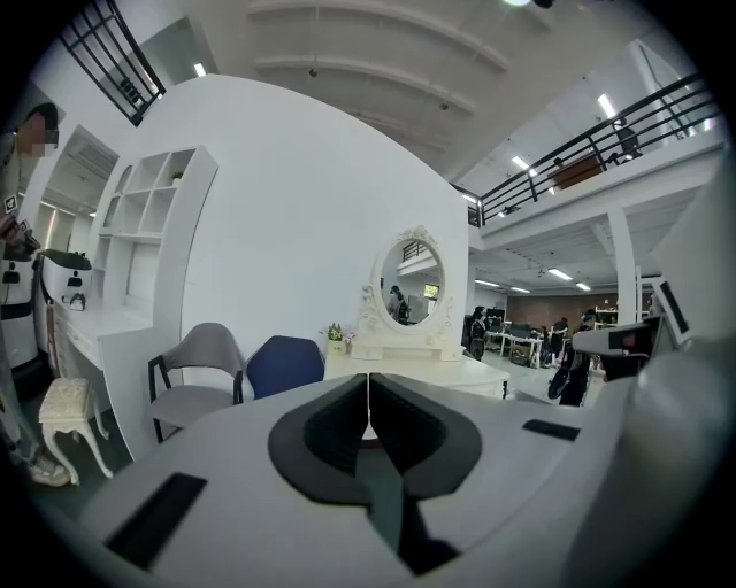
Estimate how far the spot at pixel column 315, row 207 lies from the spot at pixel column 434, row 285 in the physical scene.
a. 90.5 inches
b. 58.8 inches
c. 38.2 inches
c. 38.2 inches
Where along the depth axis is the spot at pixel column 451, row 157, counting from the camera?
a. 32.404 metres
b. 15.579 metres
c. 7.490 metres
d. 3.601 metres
d. 3.601 metres
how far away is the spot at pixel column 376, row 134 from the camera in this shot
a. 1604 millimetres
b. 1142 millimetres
b. 1142 millimetres
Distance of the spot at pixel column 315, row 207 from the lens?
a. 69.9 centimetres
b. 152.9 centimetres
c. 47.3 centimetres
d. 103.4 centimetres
d. 103.4 centimetres
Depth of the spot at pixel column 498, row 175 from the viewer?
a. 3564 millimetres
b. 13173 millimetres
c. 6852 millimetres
a. 3564 millimetres
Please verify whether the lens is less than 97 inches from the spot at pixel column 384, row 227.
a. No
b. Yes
b. Yes
